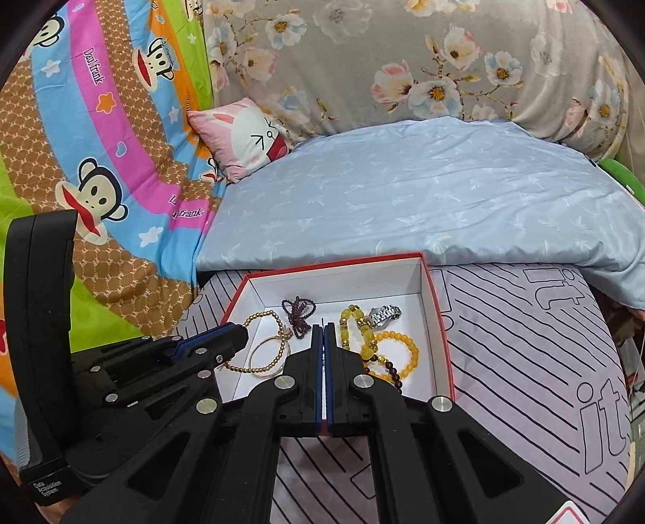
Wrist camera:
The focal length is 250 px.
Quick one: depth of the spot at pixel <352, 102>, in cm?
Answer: 84.5 centimeters.
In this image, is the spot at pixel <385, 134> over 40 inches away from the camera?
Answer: No.
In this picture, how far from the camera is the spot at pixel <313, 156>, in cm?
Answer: 82.4 centimeters.
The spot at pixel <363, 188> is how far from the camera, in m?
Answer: 0.508 meters.
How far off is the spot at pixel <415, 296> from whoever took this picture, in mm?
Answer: 303 millimeters.
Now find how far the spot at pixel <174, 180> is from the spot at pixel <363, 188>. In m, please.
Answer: 0.528 meters.
